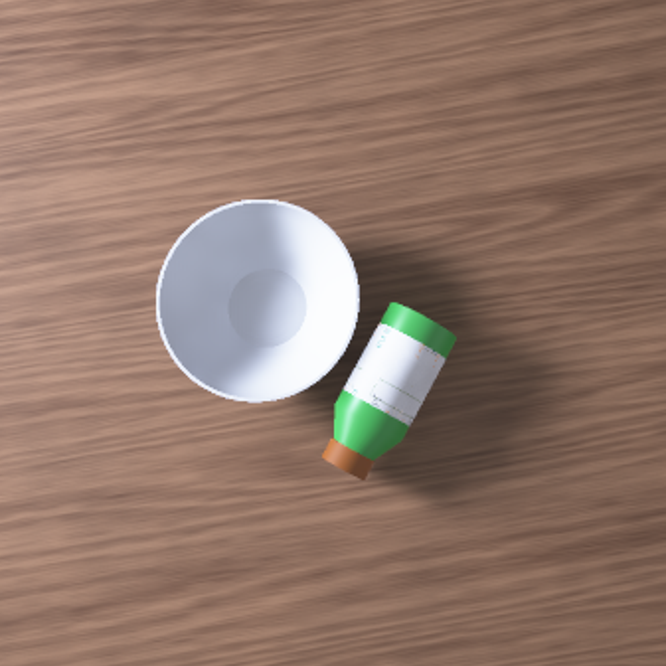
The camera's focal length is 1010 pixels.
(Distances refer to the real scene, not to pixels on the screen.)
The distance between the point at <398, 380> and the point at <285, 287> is 106 mm.
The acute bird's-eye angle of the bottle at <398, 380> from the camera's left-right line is 61 degrees.
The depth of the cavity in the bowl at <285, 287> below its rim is 42 mm.
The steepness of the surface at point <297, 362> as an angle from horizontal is 47 degrees.
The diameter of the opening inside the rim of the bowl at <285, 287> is 119 mm.
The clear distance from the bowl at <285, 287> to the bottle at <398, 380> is 14 mm.
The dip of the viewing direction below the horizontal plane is 82 degrees.
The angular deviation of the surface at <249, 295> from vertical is 90 degrees.
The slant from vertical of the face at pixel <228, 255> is 45 degrees.
